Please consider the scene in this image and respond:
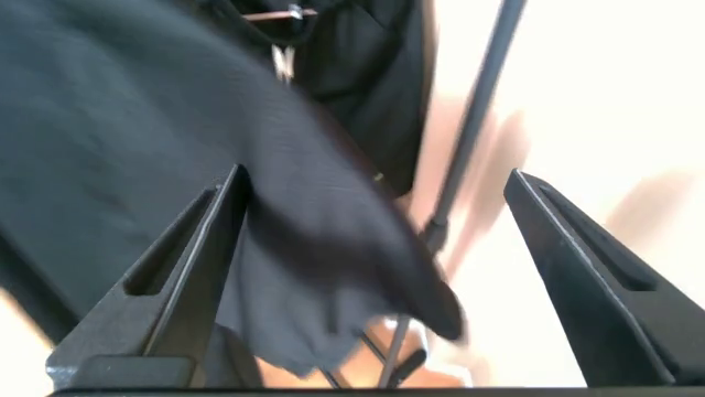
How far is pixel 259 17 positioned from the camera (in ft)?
1.651

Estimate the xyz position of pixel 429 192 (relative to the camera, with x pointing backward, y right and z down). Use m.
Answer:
(-0.751, 0.168, -0.015)

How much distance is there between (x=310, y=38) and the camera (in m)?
0.526

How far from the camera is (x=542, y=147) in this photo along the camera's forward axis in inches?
19.30

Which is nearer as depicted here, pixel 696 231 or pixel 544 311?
pixel 696 231

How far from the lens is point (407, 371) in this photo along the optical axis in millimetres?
1078

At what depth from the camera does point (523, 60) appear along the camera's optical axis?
0.494 meters

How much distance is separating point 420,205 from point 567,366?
40.9 centimetres

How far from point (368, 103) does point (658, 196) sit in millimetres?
439

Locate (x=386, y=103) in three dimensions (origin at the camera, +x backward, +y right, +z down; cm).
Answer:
(-63.1, 6.5, -17.2)

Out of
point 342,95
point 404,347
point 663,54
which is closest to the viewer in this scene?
point 663,54

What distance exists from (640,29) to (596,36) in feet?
0.124

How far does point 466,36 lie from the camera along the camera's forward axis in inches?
19.75

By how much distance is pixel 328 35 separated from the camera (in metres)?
0.542

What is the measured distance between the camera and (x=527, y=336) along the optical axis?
767mm

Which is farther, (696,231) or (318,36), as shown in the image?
(318,36)

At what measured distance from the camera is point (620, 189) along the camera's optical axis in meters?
0.487

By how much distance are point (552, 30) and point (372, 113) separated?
0.302m

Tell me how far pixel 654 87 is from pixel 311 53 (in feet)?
1.456

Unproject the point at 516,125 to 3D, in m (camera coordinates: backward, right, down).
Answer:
(-0.531, 0.251, -0.112)

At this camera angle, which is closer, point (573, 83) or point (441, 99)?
point (573, 83)

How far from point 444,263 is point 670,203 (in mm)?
470

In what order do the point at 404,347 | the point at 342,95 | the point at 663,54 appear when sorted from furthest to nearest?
the point at 404,347, the point at 342,95, the point at 663,54
